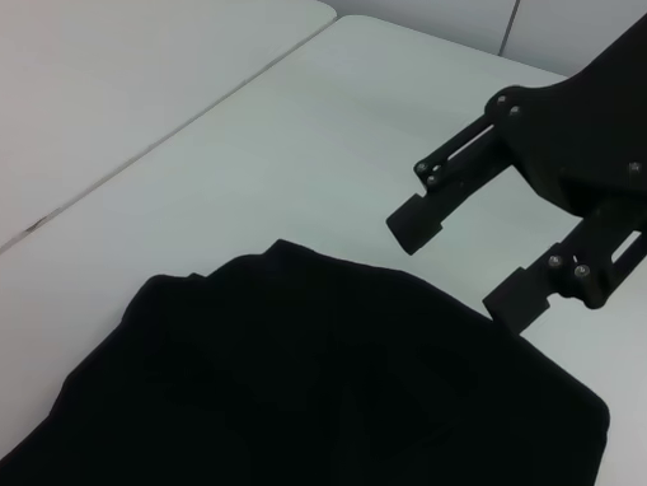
What distance separates the spot at pixel (x=98, y=447) from the camera? Answer in a sentence.
The photo places the spot at pixel (x=98, y=447) at a depth of 0.325 metres.
depth from camera for the spot at pixel (x=249, y=71)
Answer in a sentence.
The distance between the lens and the spot at pixel (x=249, y=71) is 0.642 metres.
0.4 metres — is the spot at pixel (x=54, y=24) closer than that to the camera? Answer yes or no.
no
